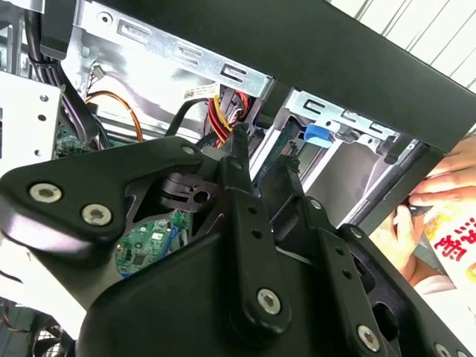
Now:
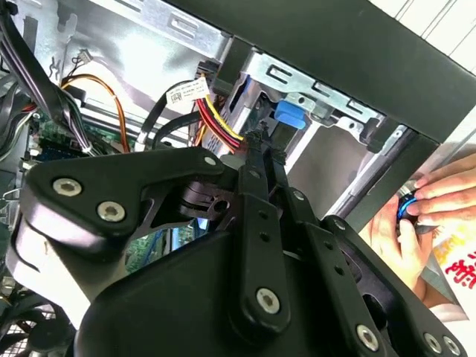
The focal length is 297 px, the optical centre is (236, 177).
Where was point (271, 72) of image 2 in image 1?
[308, 105]
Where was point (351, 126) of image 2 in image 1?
[369, 141]
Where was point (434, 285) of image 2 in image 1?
[424, 259]
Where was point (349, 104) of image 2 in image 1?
[371, 126]
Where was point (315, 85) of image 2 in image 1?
[344, 113]
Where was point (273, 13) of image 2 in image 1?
[313, 58]
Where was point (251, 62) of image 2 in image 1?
[290, 98]
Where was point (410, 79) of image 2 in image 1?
[425, 104]
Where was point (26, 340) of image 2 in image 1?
[58, 344]
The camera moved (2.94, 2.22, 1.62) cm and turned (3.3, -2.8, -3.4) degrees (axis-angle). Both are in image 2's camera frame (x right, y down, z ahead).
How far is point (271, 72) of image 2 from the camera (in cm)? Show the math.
Match in image 1: (308, 105)
Lens distortion: small
With the camera's turn undone = (308, 105) rotated by (-3.3, 2.8, 3.4) degrees = (326, 127)
Parallax in x = 326 - 271 = 55 px
Pixels from centre = 326 - 236 = 90 px
Depth = (focal length * move right - pixels from centre * move ahead) / parallax = (297 * 2.94 - 90 * 1.62) / 55 = (873.18 - 145.8) / 55 = 727.38 / 55 = 13.2 cm
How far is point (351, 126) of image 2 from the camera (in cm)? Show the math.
Match in image 1: (369, 141)
Lens distortion: small
With the camera's turn undone = (369, 141) rotated by (-3.3, 2.8, 3.4) degrees = (388, 166)
Parallax in y = 166 - 126 = 40 px
Pixels from centre = 166 - 177 = -11 px
Depth = (focal length * move down - pixels from centre * move ahead) / parallax = (297 * 2.22 - (-11) * 1.62) / 40 = (659.34 - (-17.82)) / 40 = 677.16 / 40 = 16.9 cm
